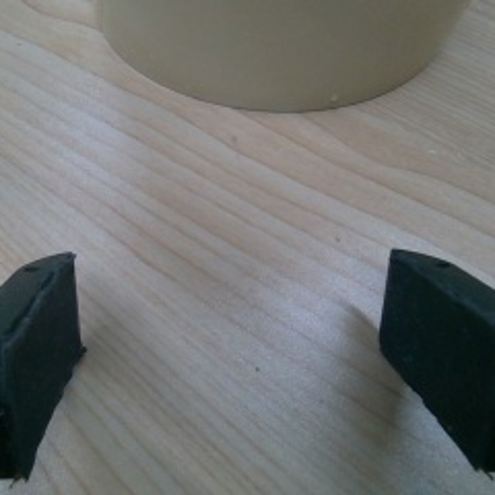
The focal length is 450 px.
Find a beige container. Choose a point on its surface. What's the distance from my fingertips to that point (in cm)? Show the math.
Where the fingertips would meet: pixel (228, 273), depth ≈ 11.2 cm
Beige container: pixel (279, 56), depth ≈ 12.6 cm
Forward = object depth - fingertip depth = 12.6 - 11.2 = 1.4 cm
Right of the fingertips ≈ 1.6 cm
Down from the fingertips ≈ -6.0 cm
Straight-line distance = sqrt(forward^2 + right^2 + down^2) = sqrt(1.4^2 + 1.6^2 + (-6.0)^2) = 6.4 cm
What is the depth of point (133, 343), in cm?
10.5
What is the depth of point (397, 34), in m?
0.127
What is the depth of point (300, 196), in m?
0.126
